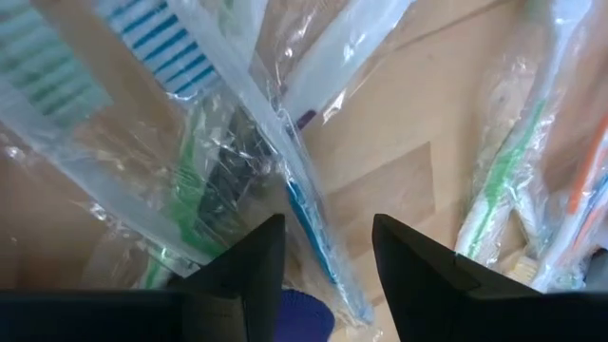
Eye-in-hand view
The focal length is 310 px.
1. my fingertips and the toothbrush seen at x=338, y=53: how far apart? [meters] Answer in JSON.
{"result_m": 0.058}
